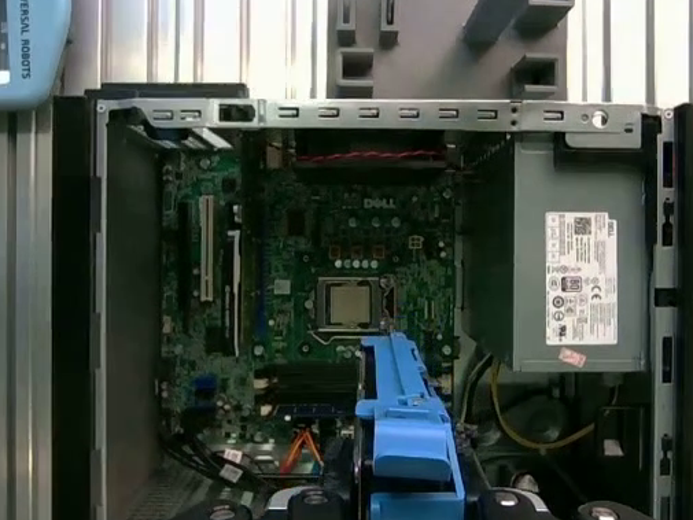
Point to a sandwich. I can't see the sandwich here.
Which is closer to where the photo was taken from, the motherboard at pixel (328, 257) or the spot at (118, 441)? The spot at (118, 441) is in front.
